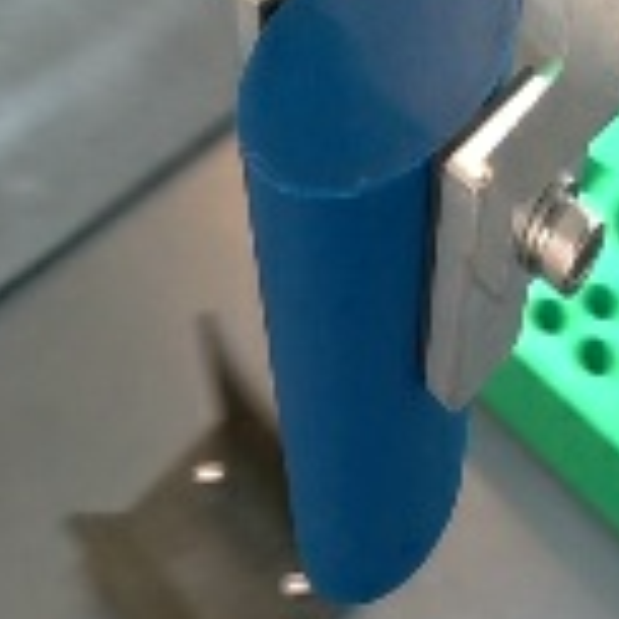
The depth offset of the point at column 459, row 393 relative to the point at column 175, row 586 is -11.5in.
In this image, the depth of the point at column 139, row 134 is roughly 23.5in.
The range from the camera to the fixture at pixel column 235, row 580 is 16.6in.
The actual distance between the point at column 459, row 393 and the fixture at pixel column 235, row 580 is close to 12.4in.
